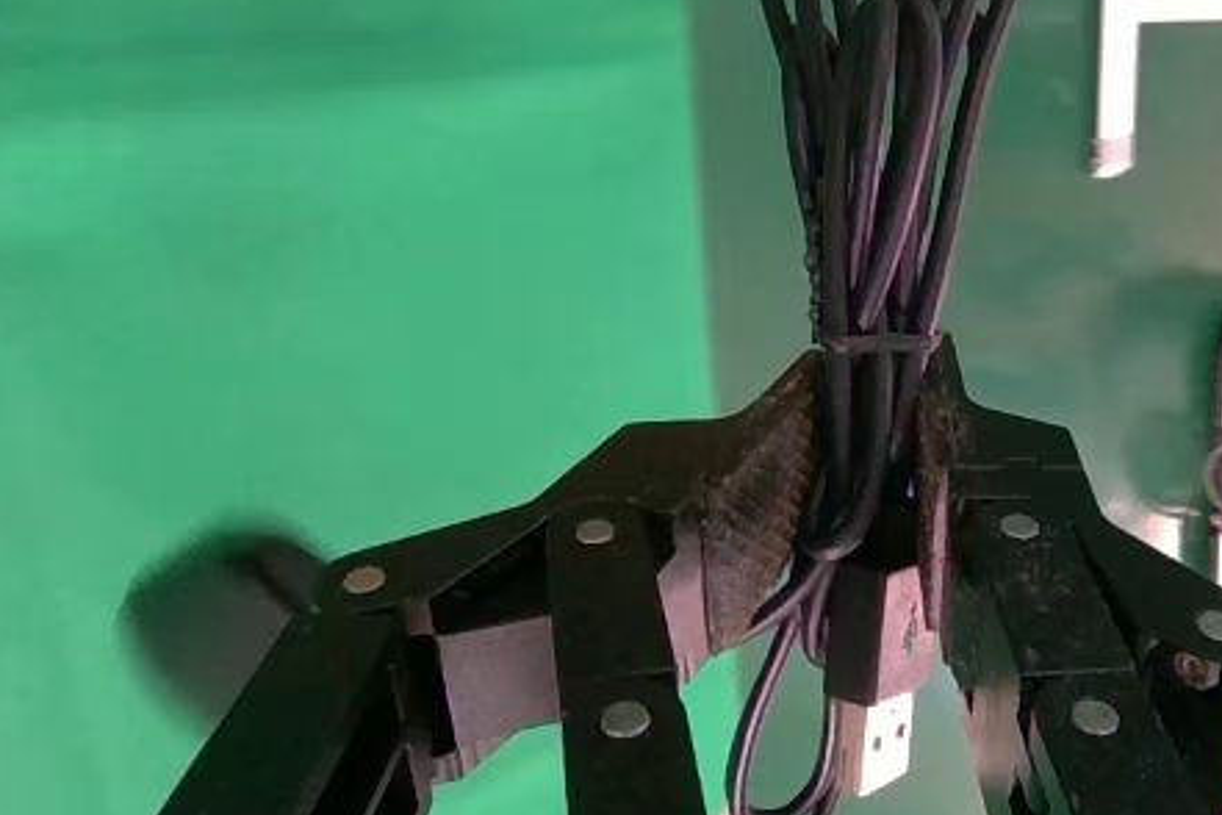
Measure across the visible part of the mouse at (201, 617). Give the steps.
True size ≈ 6.2 cm
Edge pixels: (147, 687), (276, 524)
Apparent size = √((276 - 147)² + (687 - 524)²) = 208 px
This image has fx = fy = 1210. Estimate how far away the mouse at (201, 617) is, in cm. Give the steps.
Distance = focal length × true size / apparent size = 1210 × 6.2 / 208 = 36.1 cm
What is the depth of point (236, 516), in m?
0.382
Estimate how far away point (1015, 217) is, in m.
0.565
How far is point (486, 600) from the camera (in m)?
0.109
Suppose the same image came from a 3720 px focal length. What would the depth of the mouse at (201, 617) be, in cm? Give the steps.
Distance = focal length × true size / apparent size = 3720 × 6.2 / 208 = 110.9 cm
